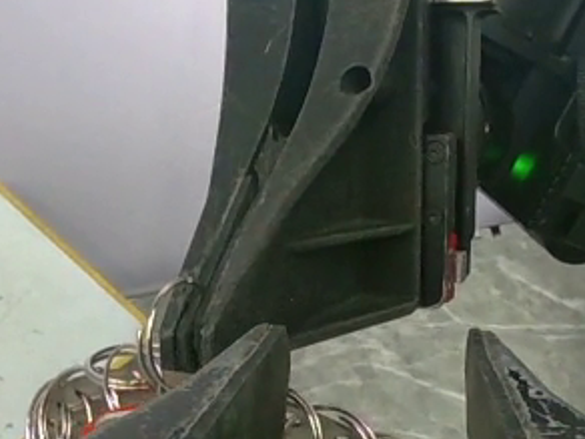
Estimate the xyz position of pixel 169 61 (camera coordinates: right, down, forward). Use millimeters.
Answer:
(-102, -134, 695)

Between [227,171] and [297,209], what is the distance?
0.020 m

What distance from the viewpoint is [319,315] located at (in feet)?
0.641

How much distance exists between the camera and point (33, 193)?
771mm

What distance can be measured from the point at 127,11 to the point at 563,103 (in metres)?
0.461

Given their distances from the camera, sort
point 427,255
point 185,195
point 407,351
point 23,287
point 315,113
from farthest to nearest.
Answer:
point 185,195, point 23,287, point 407,351, point 427,255, point 315,113

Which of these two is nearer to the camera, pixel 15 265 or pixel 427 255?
pixel 427 255

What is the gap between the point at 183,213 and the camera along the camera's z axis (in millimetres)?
775

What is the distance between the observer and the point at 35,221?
695 mm

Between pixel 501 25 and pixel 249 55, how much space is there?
4.40 inches

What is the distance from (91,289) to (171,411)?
0.585 meters

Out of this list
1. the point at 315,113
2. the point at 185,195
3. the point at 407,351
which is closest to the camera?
the point at 315,113

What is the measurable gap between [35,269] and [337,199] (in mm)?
520

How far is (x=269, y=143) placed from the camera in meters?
0.195

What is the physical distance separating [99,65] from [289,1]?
52.0 cm

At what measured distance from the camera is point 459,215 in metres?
0.223

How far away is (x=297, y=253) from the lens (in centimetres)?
18.5

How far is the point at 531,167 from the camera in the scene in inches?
12.23

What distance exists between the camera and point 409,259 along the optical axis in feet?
0.699

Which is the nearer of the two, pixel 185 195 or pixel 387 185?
pixel 387 185

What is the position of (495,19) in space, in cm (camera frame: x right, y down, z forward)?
(7.3, -7.2, 27.6)

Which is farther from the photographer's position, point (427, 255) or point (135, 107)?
point (135, 107)

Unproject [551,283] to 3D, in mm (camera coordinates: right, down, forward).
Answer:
(217, 53, 633)
